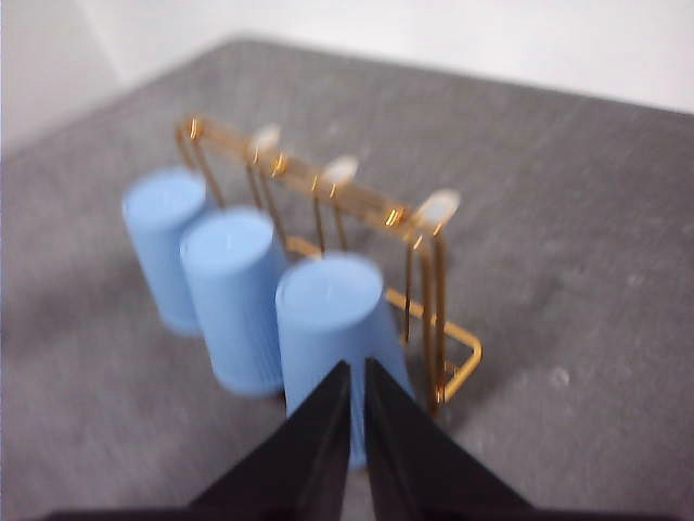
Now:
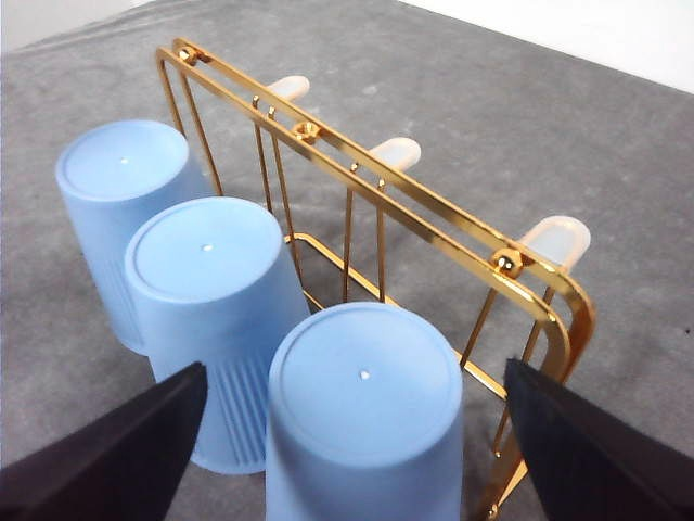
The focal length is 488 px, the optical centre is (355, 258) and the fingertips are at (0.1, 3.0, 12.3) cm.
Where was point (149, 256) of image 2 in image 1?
[195, 250]
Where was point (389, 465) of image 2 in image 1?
[342, 327]
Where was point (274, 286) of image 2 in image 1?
[273, 262]
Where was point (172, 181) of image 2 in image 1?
[200, 209]
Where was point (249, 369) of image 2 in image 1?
[264, 309]
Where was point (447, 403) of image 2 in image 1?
[373, 294]
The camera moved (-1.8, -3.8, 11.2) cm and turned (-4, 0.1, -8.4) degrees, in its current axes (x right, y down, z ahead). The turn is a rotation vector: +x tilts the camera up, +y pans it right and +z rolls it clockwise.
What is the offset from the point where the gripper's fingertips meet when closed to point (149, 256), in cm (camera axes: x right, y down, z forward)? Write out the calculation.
Match in image 1: (195, 250)
Lens distortion: small
With the camera's turn undone = (195, 250) rotated by (4, -0.1, 8.4) degrees = (199, 192)
Shift in y = 192 - 256 = -64 px
Pixels from centre = 192 - 258 = -66 px
Depth = (focal length * move down - pixels from centre * move ahead) / shift = (488 * (-3.8) - (-66) * 11.2) / (-64) = (-1854.4 - (-739.2)) / (-64) = -1115.2 / (-64) = 17.4 cm
Right of the camera = (x - centre x) * depth / focal length = (149 - 355) * 17.4 / 488 = -7.3 cm
Down from the camera = (y - centre y) * depth / focal length = (256 - 258) * 17.4 / 488 = -0.1 cm
Offset = (right, down, depth) - fingertips = (-7.3, -0.1, 17.4) - (0.1, 3.0, 12.3) = (-7.4, -3.1, 5.1) cm
Would closing now pinch that exact spot? no
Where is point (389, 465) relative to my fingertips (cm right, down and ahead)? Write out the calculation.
Match in image 1: (342, 327)
Lens distortion: small
With the camera's turn undone = (342, 327) rotated by (4, -0.1, 8.4) degrees = (334, 290)
Shift in y = 290 - 465 = -175 px
Pixels from centre = 290 - 258 = 32 px
Depth = (focal length * move down - pixels from centre * move ahead) / shift = (488 * (-3.8) - 32 * 11.2) / (-175) = (-1854.4 - 358.4) / (-175) = -2212.8 / (-175) = 12.6 cm
Right of the camera = (x - centre x) * depth / focal length = (389 - 355) * 12.6 / 488 = 0.9 cm
Down from the camera = (y - centre y) * depth / focal length = (465 - 258) * 12.6 / 488 = 5.3 cm
Offset = (right, down, depth) - fingertips = (0.9, 5.3, 12.6) - (0.1, 3.0, 12.3) = (0.8, 2.3, 0.3) cm
Would closing now pinch that exact spot? no
